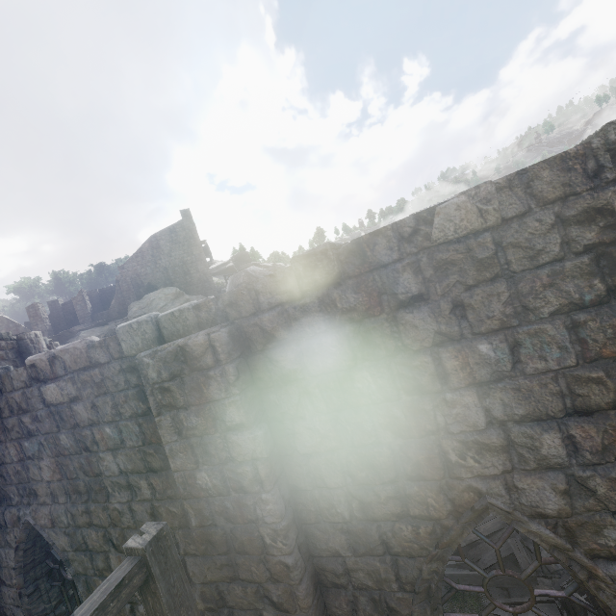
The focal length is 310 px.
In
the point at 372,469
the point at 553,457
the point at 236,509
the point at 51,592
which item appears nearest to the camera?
the point at 553,457

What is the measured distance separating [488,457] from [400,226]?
2.21m

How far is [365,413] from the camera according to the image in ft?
10.1

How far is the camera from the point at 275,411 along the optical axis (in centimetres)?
346

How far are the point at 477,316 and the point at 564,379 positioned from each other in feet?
2.64

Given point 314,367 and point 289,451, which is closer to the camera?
point 314,367

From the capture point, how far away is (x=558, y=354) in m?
2.44

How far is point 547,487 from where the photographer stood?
8.59 feet

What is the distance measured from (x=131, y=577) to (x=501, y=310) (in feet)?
12.6

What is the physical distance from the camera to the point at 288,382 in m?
3.33

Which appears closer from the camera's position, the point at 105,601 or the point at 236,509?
the point at 105,601

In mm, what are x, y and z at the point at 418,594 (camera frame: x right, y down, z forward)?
(1136, 2951, 3174)

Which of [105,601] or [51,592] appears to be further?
[51,592]

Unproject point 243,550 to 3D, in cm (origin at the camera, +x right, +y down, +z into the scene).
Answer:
(-74, 275, 350)

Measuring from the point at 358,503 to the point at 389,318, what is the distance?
206 cm

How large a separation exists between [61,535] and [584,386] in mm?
7701

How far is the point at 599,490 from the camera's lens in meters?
2.49

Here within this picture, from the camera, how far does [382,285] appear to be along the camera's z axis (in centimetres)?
282

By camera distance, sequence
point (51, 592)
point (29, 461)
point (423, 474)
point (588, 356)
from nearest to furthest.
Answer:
1. point (588, 356)
2. point (423, 474)
3. point (29, 461)
4. point (51, 592)

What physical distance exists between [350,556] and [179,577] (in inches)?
70.4

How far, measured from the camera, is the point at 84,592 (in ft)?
17.0

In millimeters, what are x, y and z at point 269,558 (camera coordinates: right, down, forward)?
(-418, 2759, 3389)

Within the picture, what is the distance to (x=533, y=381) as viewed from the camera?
2.53 metres
